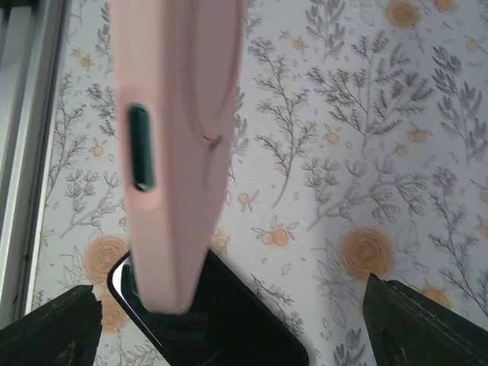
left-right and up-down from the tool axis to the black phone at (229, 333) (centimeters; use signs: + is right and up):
[-1, -12]
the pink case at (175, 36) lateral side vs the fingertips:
left
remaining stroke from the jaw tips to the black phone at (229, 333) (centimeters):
9
